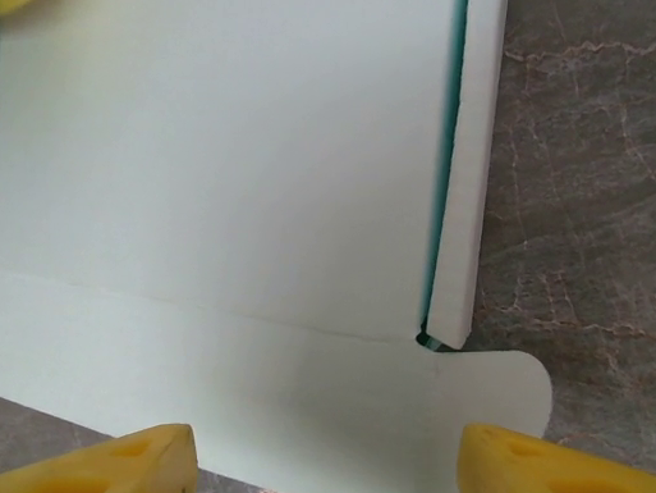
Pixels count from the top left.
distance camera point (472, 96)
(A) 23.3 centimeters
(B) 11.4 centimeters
B
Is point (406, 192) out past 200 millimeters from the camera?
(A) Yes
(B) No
B
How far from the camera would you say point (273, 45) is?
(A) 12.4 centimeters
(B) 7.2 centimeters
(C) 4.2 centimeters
A
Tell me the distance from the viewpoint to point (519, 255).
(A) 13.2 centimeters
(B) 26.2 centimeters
A
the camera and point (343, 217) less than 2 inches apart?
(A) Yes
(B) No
B
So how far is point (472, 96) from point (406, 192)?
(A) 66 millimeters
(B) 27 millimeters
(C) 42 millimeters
B
